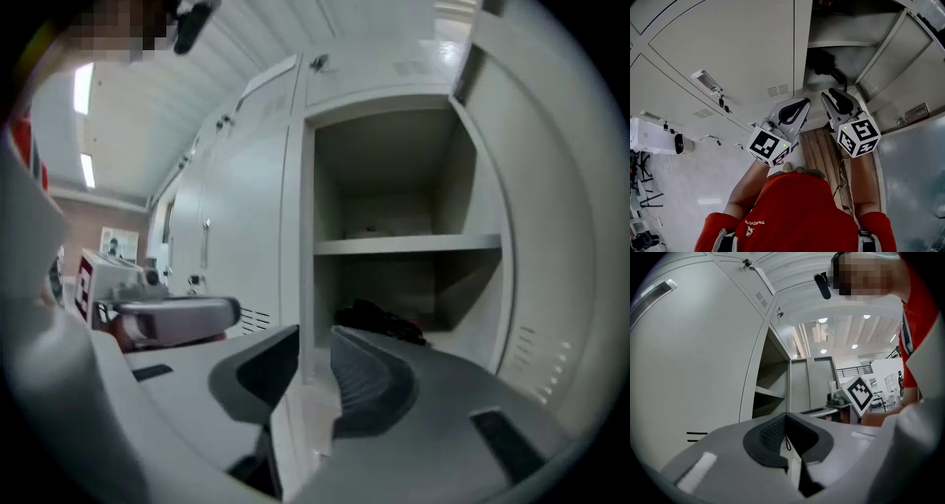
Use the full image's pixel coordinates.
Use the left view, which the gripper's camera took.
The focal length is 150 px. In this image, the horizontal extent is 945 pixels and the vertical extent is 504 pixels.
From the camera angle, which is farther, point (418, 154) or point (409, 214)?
point (409, 214)

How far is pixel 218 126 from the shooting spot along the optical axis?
0.982 ft

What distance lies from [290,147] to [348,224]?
0.405m

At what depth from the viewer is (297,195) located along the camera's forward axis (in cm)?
19.3

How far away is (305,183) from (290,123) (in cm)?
13.8

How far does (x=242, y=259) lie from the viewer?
0.229m

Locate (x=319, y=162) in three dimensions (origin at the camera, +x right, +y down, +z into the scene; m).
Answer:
(0.008, -0.202, 0.311)

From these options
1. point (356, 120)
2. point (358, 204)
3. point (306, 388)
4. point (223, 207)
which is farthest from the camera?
point (358, 204)

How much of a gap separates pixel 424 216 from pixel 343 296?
0.421 m

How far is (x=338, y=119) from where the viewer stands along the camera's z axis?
20.0 centimetres

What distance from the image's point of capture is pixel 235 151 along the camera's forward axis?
0.281 m

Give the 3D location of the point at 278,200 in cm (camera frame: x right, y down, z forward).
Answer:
(-5.5, -7.4, 20.7)

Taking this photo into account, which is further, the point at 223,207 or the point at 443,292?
the point at 443,292

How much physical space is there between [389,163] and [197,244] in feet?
1.735

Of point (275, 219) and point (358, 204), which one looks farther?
point (358, 204)

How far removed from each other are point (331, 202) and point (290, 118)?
229mm

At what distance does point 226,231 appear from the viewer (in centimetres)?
25.5

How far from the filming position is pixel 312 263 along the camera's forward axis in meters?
0.206

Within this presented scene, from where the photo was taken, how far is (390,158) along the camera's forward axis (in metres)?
0.310

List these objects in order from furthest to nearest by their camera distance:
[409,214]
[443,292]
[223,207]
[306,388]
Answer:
[409,214] > [443,292] > [223,207] > [306,388]

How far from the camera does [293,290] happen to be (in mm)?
184

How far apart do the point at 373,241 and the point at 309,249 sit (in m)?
0.091

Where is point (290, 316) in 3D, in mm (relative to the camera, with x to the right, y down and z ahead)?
(-34, 86, 184)
